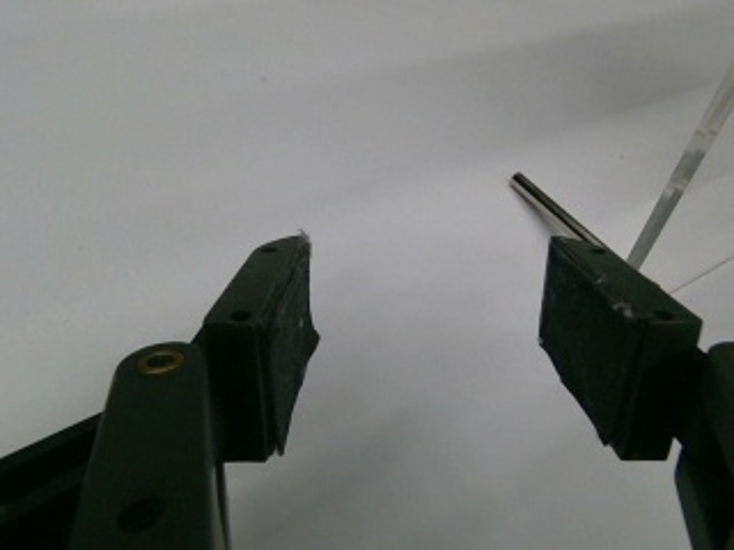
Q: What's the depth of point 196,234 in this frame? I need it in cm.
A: Roughly 16.9 centimeters from the viewpoint.
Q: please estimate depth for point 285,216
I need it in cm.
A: Close to 17.9 centimeters.
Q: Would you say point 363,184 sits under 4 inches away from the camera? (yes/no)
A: no
